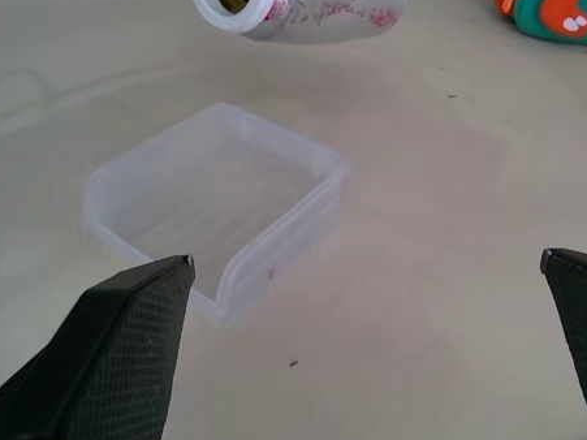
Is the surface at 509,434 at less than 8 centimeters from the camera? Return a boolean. False
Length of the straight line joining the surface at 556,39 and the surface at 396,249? My estimate is 32.9 centimeters.
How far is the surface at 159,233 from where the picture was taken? I'd say 28.0 centimeters.
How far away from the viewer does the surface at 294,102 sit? 38.4 centimeters, roughly.
